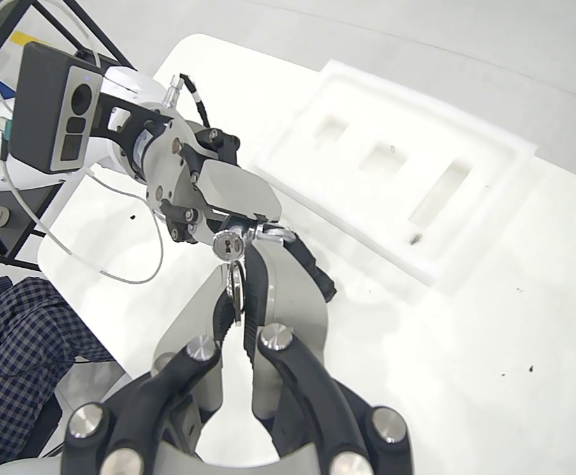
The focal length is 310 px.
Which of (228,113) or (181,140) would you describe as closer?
(181,140)

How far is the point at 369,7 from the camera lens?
4.327 feet

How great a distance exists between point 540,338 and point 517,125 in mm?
925

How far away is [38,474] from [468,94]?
4.742 feet

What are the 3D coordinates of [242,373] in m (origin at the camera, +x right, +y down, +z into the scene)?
(-0.068, 0.197, 0.424)

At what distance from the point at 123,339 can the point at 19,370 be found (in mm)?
383

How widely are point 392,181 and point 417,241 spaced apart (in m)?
0.09

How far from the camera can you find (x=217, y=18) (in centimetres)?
152.3

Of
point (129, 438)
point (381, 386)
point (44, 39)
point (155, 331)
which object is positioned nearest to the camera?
point (129, 438)

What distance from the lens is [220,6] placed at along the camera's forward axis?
5.085 feet

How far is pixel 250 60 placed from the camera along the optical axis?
569mm

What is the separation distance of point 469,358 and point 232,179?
0.36 meters

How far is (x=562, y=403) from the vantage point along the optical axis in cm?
34.2

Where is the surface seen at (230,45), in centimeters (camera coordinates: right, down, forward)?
(-11.1, -36.7, 59.1)

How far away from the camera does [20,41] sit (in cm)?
187.9

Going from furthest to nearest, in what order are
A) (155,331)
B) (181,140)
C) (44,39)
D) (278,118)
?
(44,39)
(278,118)
(155,331)
(181,140)

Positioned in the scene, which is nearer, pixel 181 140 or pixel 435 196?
pixel 181 140

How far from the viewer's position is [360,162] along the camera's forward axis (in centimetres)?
44.7

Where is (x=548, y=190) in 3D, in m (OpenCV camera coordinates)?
(0.328, -0.059, 0.410)

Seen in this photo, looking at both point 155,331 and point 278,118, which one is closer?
point 155,331

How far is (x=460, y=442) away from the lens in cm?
35.1

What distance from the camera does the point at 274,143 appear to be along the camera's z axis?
1.557 feet

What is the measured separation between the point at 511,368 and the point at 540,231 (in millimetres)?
171
